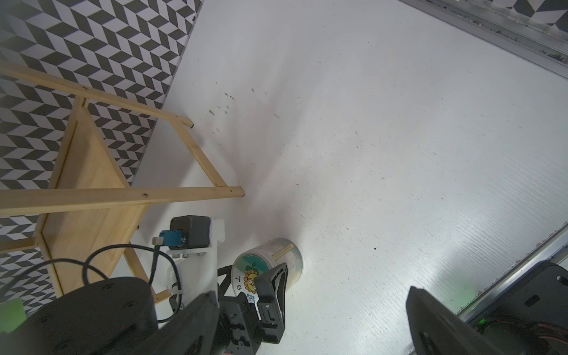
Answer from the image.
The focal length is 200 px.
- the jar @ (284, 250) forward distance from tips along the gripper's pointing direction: 0.168 metres
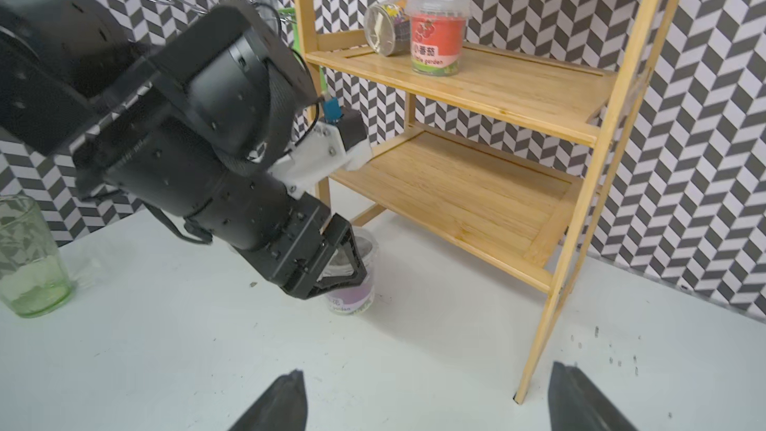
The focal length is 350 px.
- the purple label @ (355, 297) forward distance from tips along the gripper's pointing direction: 0.290 metres
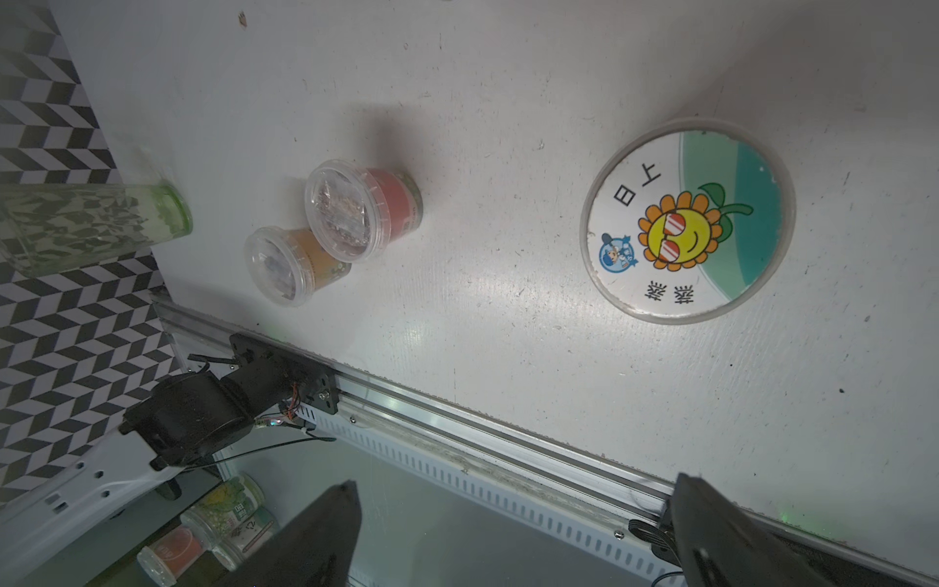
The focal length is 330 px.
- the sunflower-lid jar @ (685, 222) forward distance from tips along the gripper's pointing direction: 0.078 metres
